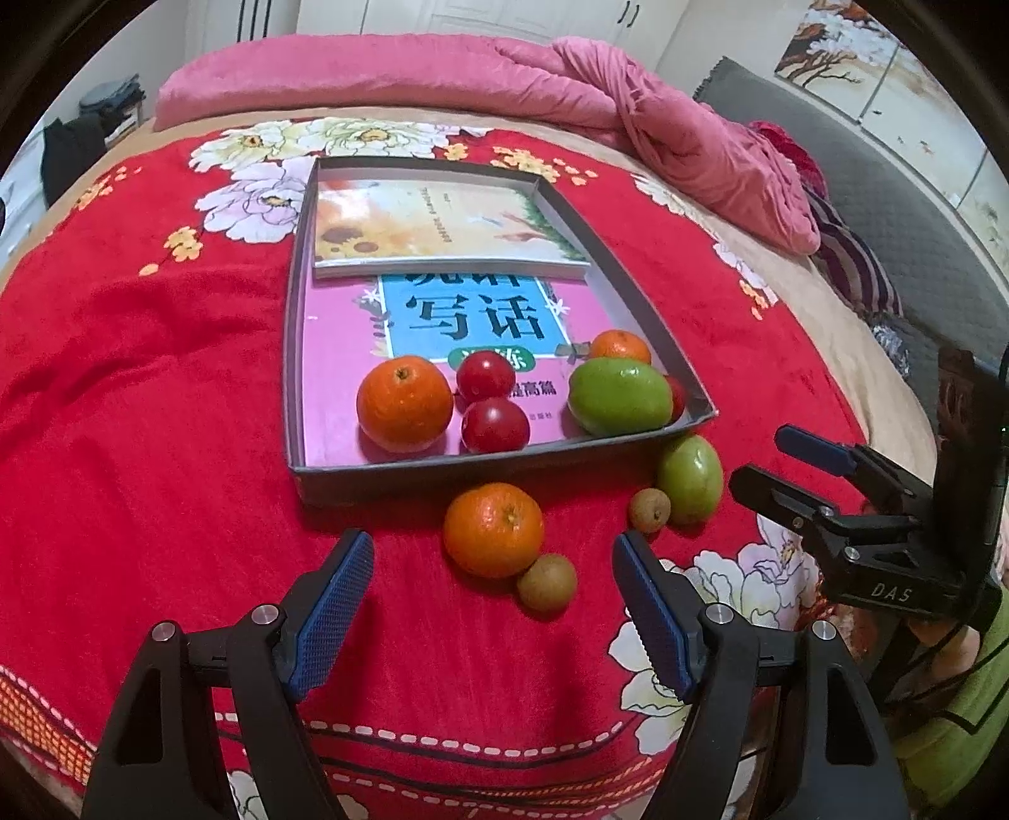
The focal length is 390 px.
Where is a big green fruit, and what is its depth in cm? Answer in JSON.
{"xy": [615, 397], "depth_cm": 17.7}
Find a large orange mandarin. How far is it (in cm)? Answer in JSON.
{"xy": [404, 400], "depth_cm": 14.3}
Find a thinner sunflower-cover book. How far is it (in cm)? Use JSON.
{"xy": [404, 226], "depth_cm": 24.9}
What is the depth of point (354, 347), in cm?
19.2
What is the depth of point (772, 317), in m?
0.361
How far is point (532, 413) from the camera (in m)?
0.202
